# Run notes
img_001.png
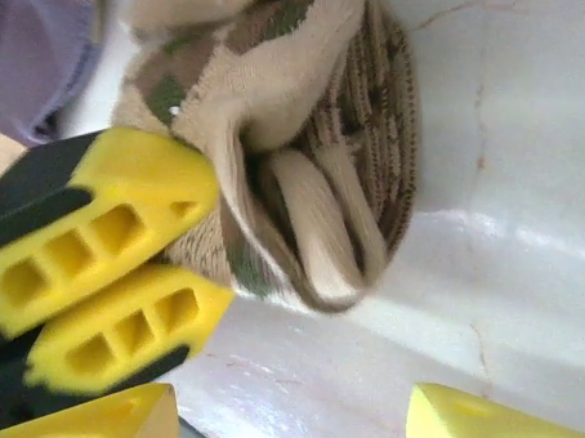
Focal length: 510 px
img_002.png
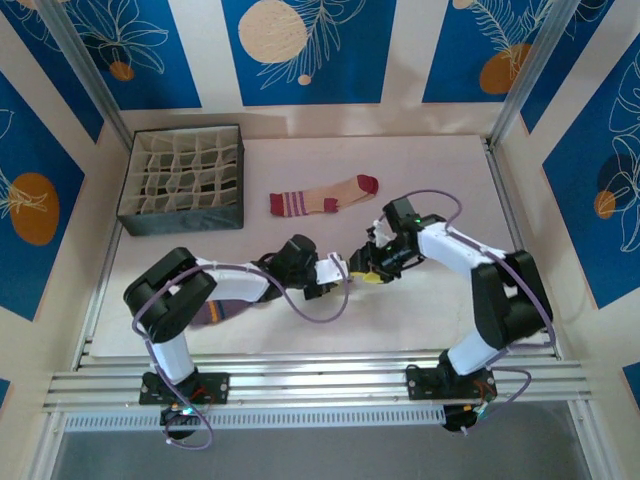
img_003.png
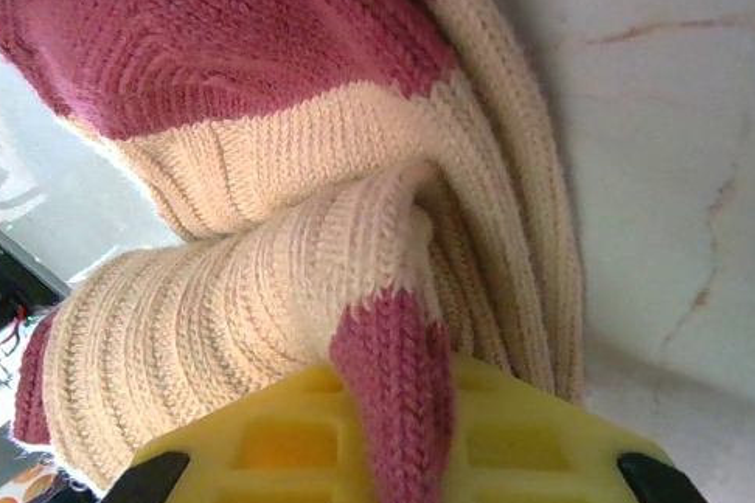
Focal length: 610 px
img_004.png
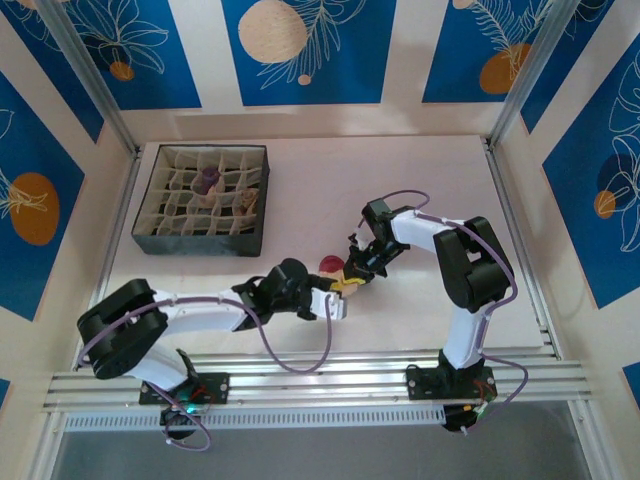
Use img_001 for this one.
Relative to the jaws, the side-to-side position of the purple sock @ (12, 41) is 4.8 inches to the left.
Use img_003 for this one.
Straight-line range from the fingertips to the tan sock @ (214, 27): 2.3 inches.
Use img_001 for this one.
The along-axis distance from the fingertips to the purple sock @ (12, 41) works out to 6.3 inches.
